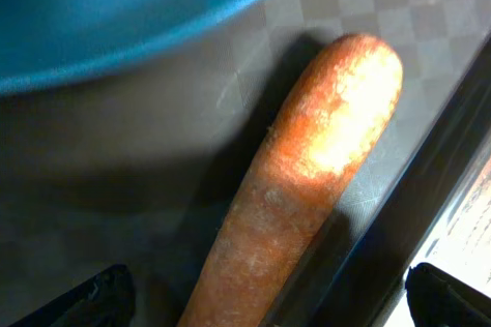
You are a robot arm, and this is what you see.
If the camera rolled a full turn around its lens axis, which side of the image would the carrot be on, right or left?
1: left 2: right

2

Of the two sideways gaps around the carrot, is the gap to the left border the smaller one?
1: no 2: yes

1

